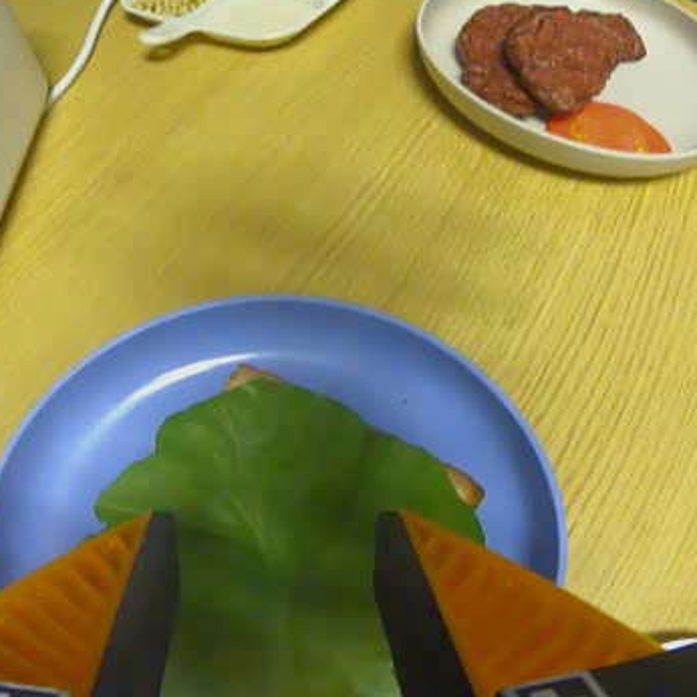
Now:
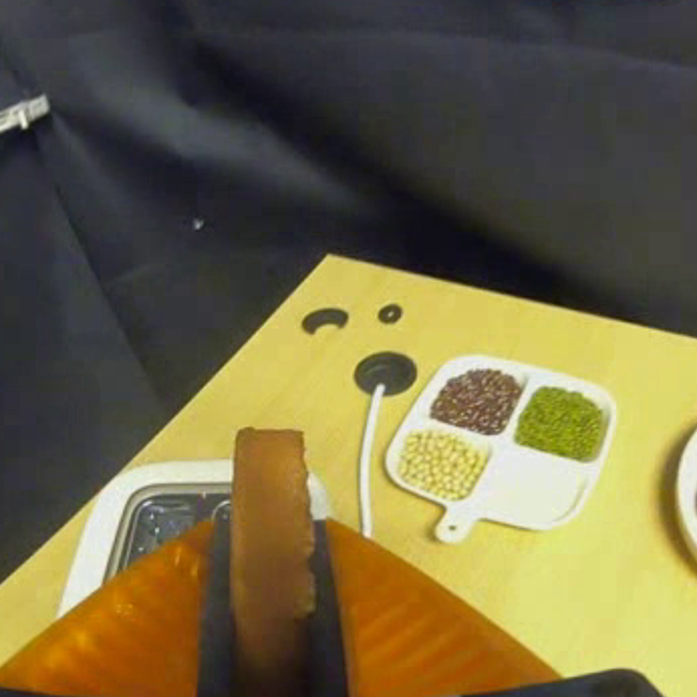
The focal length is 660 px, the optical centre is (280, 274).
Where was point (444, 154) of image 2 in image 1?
out of view
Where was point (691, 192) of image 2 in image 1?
out of view
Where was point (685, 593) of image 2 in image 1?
[428, 130]
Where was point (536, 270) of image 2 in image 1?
out of view
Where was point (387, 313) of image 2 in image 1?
out of view
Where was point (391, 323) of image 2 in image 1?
out of view
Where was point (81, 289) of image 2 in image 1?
out of view
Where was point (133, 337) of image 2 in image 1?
out of view
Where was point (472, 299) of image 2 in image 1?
out of view
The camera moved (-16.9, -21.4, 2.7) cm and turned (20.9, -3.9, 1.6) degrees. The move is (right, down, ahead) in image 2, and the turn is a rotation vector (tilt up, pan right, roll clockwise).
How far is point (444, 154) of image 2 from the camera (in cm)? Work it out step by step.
In image 1: out of view, so can't triangulate
Depth by eye ≈ 62.7 cm
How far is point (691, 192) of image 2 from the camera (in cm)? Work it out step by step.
In image 1: out of view, so can't triangulate
Depth by eye ≈ 49.5 cm
